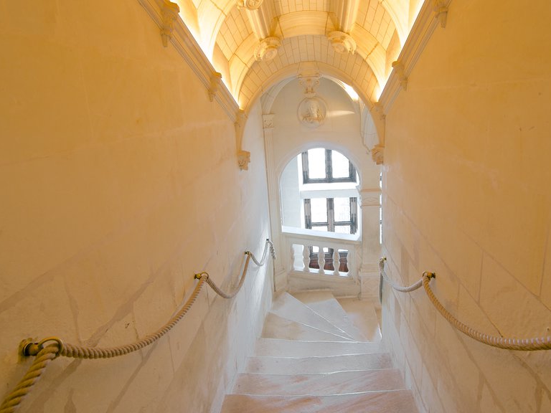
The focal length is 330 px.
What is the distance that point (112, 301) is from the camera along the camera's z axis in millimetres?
1318

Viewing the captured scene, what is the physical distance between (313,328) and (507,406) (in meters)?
3.86

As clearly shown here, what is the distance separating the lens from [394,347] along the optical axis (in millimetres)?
3141

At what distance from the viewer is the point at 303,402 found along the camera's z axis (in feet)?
8.46

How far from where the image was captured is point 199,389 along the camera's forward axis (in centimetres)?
215

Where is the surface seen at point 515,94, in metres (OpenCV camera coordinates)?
(0.79, -0.37, 1.01)

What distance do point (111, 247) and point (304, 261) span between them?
221 inches

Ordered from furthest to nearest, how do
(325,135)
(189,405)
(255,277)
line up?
(325,135) → (255,277) → (189,405)

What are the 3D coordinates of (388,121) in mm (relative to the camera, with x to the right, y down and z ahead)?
(1156, -864, 3253)

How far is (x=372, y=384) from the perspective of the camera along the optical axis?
9.34 ft

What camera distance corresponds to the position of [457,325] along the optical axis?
4.66 ft

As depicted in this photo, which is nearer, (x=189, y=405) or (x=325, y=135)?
(x=189, y=405)

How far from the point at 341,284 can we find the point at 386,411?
416 cm

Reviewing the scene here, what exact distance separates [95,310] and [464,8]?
188 centimetres

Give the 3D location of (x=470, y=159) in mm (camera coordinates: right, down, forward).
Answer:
(866, -209, 1384)

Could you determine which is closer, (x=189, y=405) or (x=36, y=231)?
(x=36, y=231)

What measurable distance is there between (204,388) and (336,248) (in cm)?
443

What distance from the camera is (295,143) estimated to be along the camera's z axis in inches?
251

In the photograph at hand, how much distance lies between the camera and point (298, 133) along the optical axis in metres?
6.35

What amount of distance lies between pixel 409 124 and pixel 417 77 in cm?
39

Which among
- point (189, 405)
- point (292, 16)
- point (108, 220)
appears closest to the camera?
point (108, 220)

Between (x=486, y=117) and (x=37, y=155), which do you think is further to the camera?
(x=486, y=117)

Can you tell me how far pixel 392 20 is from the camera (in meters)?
2.52
